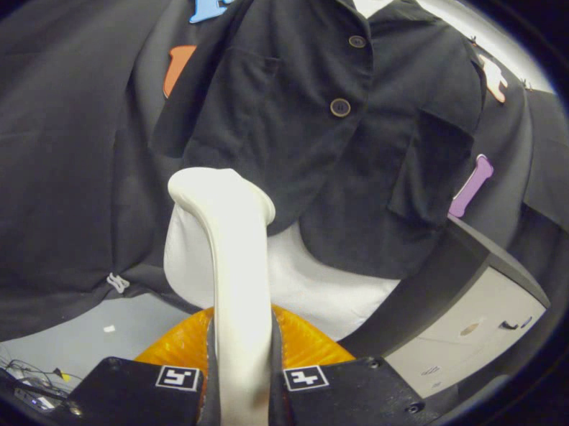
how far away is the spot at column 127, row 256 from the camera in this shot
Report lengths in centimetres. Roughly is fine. 96
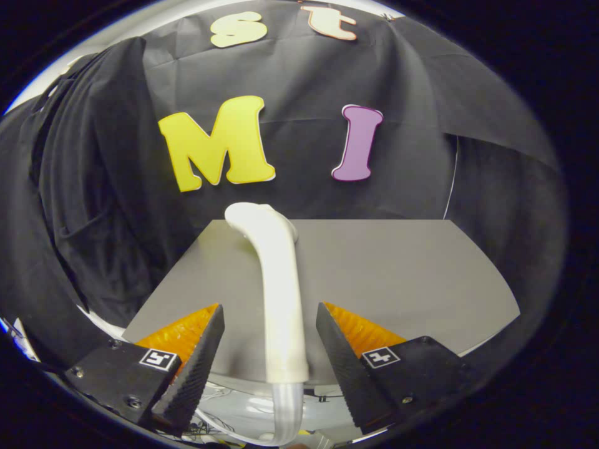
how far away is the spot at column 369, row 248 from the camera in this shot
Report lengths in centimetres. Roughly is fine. 27
